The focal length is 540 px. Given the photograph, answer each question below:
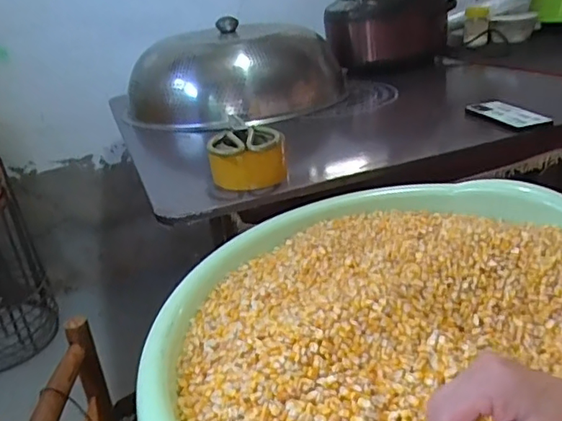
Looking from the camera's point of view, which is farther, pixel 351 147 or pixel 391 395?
pixel 351 147

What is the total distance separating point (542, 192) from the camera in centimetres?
71.3

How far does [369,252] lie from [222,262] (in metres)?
0.193

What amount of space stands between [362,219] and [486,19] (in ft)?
4.211

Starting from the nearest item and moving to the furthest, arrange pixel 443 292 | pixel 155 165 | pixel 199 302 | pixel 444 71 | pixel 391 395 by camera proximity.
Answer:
pixel 391 395
pixel 443 292
pixel 199 302
pixel 155 165
pixel 444 71

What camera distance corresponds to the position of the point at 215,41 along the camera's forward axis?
1337mm

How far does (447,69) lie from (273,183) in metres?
0.908

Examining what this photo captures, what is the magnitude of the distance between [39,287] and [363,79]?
1.160m

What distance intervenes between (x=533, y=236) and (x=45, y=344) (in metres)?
1.420

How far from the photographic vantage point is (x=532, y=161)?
1.012 m

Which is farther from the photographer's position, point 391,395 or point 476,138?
point 476,138

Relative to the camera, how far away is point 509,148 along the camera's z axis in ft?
3.130

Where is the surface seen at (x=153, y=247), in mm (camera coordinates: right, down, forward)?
(-420, 122, 1770)

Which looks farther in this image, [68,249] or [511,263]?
[68,249]

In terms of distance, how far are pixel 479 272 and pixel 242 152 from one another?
35.5cm

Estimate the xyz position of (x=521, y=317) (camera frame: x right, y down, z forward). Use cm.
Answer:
(26.0, 11.6, 58.3)

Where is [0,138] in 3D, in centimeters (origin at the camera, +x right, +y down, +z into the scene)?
(-83.9, -21.4, 161.1)

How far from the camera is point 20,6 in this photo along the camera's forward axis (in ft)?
6.180

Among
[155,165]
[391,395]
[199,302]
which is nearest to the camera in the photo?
[391,395]

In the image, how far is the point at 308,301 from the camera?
1.922 ft

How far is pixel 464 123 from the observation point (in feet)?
4.281

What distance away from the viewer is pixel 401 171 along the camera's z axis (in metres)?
0.860

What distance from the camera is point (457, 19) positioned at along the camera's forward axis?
1.715 metres
